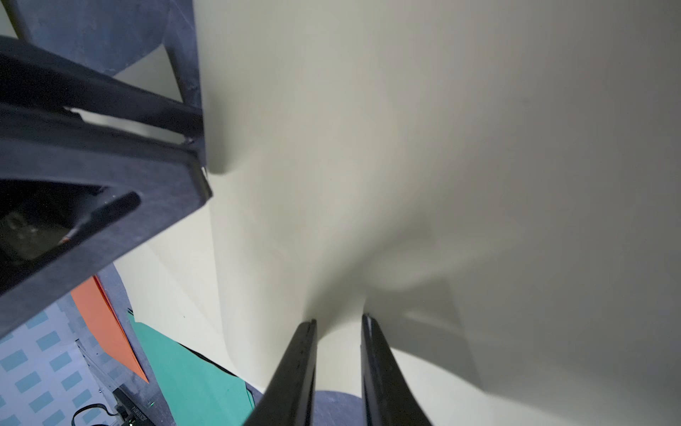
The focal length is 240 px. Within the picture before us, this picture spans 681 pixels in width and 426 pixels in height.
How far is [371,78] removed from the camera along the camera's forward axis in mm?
68

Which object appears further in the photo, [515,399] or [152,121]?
[152,121]

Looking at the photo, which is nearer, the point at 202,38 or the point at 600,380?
the point at 600,380

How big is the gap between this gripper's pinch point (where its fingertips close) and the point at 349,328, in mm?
10

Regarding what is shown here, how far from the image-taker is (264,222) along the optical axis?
10.9 centimetres

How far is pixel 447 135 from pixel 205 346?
0.219m

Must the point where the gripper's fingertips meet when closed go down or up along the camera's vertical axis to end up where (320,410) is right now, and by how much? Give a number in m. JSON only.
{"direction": "down", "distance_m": 0.059}

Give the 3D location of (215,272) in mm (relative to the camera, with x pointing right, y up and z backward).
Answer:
(-72, -37, -144)

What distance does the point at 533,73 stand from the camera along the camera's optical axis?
0.170 feet

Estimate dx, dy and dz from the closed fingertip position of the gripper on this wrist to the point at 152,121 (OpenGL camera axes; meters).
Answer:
(-0.077, 0.084, -0.005)

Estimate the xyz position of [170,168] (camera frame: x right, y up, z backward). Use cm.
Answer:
(-4.7, 1.0, -6.8)

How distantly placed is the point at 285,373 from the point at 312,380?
18 millimetres

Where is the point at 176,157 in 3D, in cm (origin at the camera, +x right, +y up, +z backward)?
(-4.6, 1.3, -6.9)

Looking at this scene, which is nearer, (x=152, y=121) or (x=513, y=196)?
(x=513, y=196)

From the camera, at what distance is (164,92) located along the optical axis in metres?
0.113

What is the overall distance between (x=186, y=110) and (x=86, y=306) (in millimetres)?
444

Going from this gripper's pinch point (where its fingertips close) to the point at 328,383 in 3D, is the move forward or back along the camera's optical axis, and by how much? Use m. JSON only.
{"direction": "forward", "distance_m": 0.029}

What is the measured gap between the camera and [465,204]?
67 mm

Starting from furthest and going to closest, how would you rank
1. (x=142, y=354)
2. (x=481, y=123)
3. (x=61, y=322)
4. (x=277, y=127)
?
(x=61, y=322), (x=142, y=354), (x=277, y=127), (x=481, y=123)

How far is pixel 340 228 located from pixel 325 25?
0.198 feet

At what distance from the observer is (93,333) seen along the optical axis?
40.9 centimetres

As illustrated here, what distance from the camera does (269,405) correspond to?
0.204 feet

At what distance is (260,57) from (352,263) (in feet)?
0.251

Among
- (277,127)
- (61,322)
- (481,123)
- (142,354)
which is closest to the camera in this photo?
(481,123)

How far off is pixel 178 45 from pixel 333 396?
17.2cm

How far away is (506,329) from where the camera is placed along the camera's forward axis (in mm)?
72

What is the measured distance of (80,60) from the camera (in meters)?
0.142
